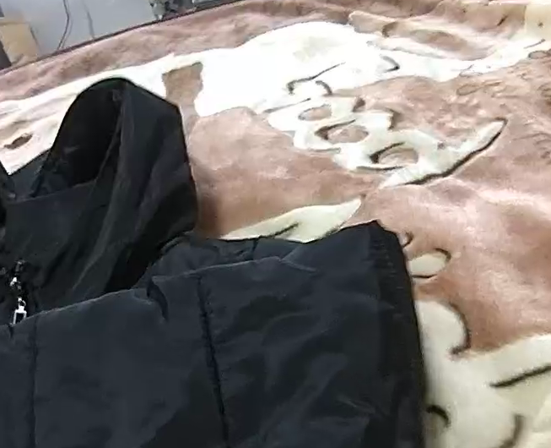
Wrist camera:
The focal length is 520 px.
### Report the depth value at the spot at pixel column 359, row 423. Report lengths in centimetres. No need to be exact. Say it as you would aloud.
twenty-one centimetres

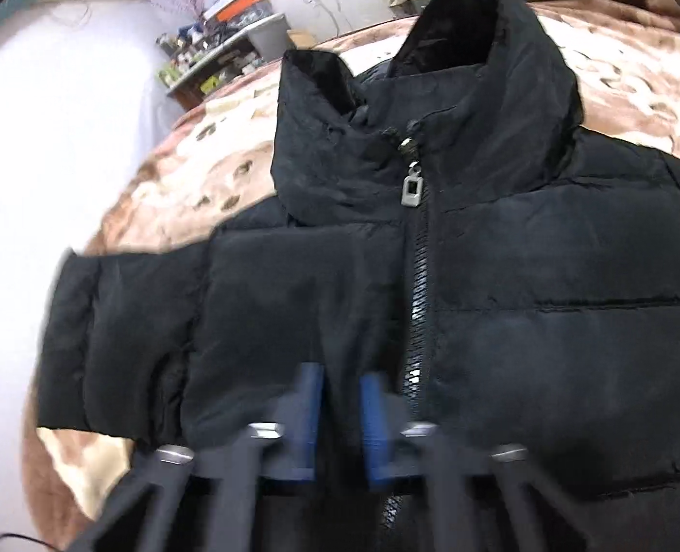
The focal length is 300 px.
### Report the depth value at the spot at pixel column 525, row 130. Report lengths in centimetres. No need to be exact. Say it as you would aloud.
thirteen centimetres

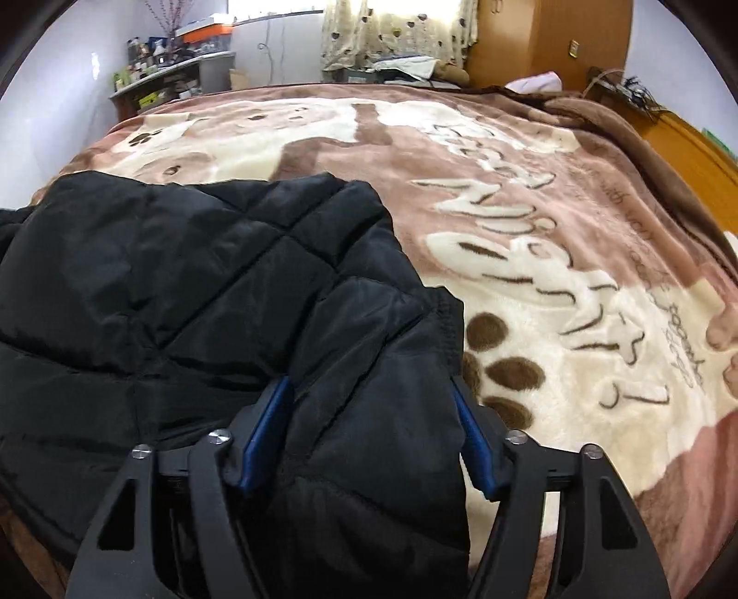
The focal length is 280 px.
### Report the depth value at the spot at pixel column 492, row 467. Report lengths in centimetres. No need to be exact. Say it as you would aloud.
six centimetres

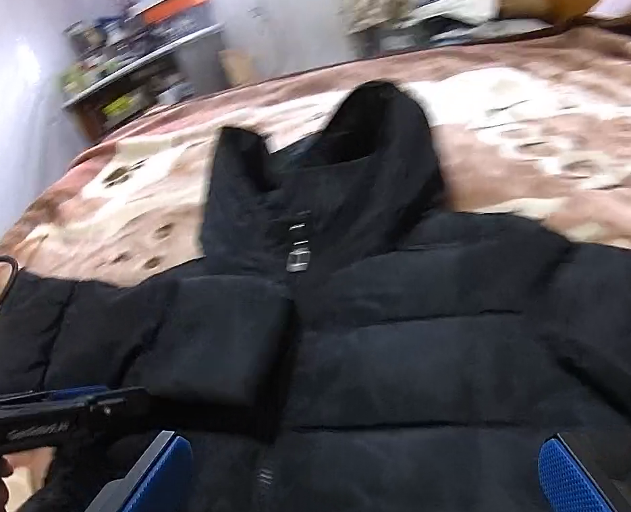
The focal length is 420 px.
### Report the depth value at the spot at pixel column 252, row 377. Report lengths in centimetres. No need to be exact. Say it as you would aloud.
twenty-six centimetres

